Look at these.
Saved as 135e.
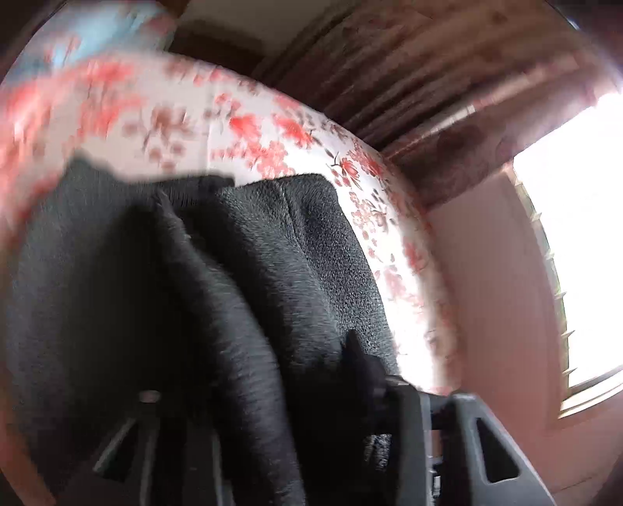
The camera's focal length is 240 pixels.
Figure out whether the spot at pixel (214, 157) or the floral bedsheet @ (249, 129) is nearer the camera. That would be the spot at pixel (214, 157).
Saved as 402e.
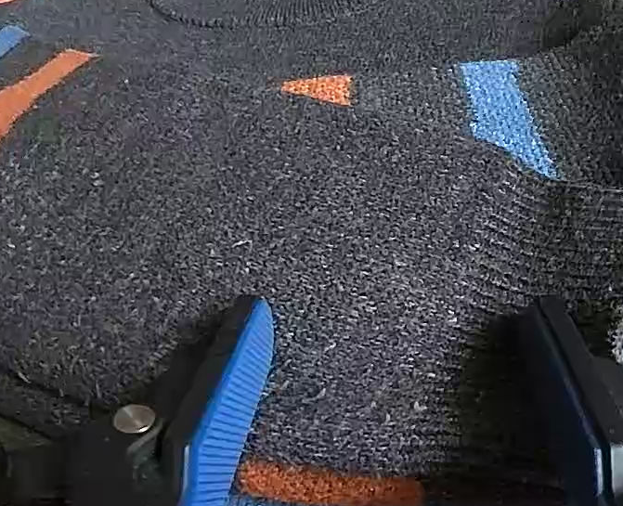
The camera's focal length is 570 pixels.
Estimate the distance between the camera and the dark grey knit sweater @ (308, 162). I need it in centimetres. About 16.0 cm.
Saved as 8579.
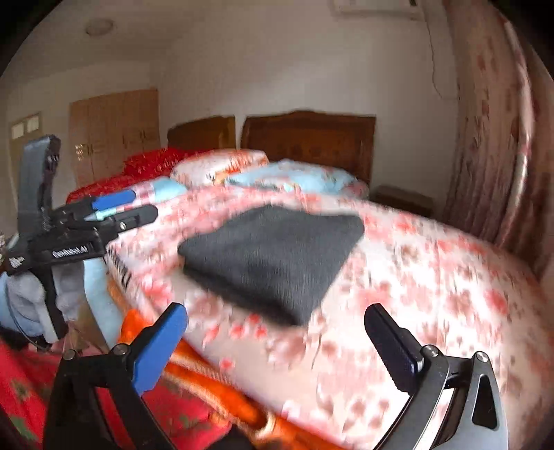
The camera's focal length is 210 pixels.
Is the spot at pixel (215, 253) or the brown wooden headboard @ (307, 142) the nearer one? Going with the spot at pixel (215, 253).
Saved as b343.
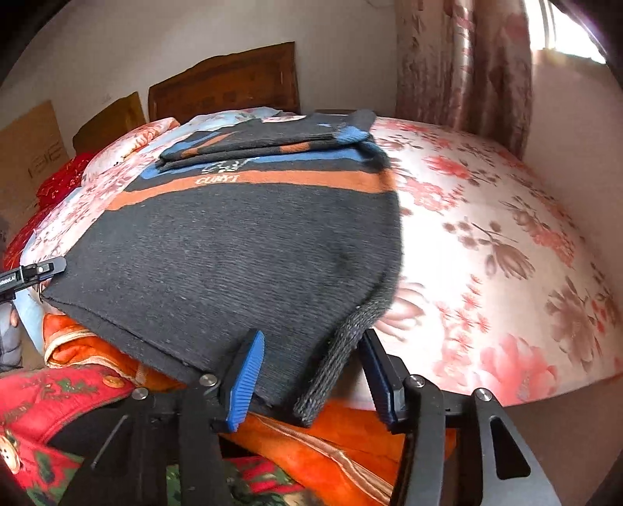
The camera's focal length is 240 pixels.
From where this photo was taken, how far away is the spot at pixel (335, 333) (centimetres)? The spot at pixel (335, 333) sits about 12.4 cm away.
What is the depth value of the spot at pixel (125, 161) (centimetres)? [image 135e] About 15.3 cm from the camera.
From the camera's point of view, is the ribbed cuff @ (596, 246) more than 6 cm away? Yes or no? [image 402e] Yes
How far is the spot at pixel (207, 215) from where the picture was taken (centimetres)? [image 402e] 15.3 cm, roughly.
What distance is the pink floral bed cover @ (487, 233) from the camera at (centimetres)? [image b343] The pink floral bed cover @ (487, 233) sits about 18.3 cm away.
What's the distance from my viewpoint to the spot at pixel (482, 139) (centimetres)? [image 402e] 15.8 cm, roughly.
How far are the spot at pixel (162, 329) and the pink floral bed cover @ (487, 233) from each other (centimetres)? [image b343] About 28.5 cm, straight-line.
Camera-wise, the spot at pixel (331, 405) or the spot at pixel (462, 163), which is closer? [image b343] Going with the spot at pixel (331, 405).
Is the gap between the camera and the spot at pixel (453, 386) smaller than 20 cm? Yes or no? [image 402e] Yes
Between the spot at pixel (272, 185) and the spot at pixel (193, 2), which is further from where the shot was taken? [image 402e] The spot at pixel (193, 2) is more distant.
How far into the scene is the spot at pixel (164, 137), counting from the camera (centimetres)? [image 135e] Somewhere near 18.5 cm.
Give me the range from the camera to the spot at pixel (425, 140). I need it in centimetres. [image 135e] Close to 55.8 cm.
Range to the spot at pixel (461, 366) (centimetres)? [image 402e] Roughly 11.5 cm from the viewpoint.
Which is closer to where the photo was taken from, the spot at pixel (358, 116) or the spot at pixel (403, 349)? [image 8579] That would be the spot at pixel (403, 349).
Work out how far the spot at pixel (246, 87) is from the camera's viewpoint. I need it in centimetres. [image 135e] Looks like 30.3 cm.
